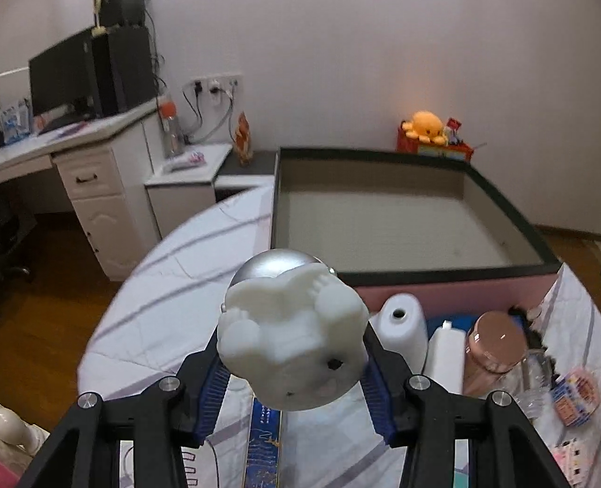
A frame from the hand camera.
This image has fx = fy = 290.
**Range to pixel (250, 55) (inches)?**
~42.0 inches.

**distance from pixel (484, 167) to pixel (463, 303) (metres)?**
~1.553 metres.

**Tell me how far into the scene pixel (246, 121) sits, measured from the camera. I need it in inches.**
~45.4 inches.

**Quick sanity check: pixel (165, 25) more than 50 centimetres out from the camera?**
Yep.

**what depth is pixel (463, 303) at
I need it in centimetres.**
~20.6 centimetres.

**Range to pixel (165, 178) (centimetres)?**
~106.2 centimetres.

